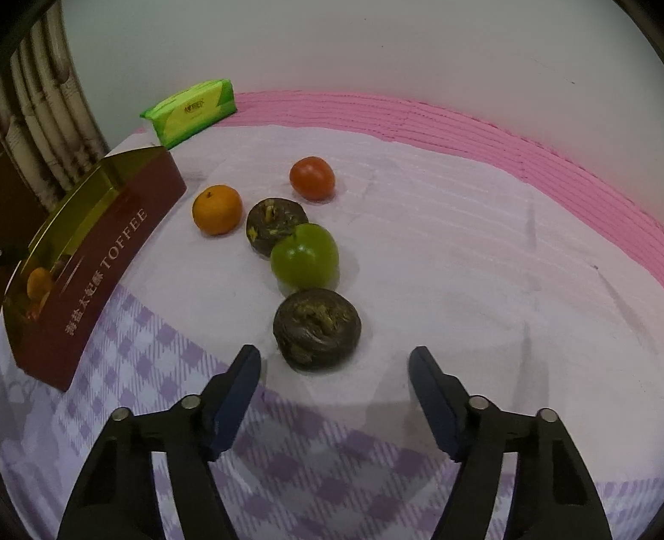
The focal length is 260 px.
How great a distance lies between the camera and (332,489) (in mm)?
89

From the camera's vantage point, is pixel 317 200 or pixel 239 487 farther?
pixel 317 200

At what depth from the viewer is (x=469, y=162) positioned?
220 millimetres

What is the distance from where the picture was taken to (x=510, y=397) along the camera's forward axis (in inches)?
4.08

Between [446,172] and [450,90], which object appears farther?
[450,90]

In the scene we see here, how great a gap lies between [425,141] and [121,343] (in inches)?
12.89

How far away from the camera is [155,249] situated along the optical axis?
7.10 inches

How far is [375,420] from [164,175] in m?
0.249

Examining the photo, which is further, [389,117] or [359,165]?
[389,117]

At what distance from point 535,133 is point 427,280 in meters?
0.327

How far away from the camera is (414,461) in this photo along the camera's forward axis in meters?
0.094

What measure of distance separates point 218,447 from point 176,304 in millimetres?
116

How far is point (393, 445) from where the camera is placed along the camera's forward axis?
10.0 centimetres

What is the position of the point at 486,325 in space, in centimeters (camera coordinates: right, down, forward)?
(8.8, 3.1, 12.9)

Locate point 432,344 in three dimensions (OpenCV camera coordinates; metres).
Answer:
(0.053, 0.039, 0.127)

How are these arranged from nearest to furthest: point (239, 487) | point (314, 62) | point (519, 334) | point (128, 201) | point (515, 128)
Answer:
point (239, 487), point (519, 334), point (128, 201), point (515, 128), point (314, 62)

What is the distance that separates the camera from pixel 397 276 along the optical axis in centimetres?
15.3

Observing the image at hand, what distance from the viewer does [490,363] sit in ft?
0.383

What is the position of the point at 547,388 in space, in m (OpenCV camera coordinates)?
(0.124, 0.066, 0.101)

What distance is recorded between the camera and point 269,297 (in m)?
0.150

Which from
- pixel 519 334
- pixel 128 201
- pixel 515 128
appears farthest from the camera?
pixel 515 128

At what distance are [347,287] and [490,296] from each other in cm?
8.9

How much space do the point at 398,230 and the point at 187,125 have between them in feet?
1.099
